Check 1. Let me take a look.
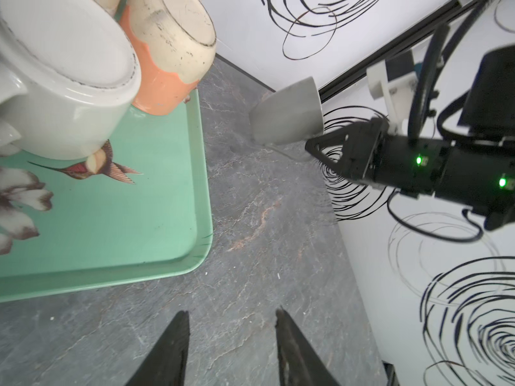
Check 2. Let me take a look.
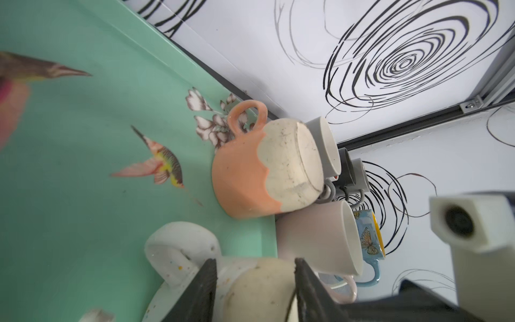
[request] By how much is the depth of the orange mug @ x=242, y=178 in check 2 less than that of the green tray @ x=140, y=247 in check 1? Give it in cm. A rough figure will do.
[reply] 4 cm.
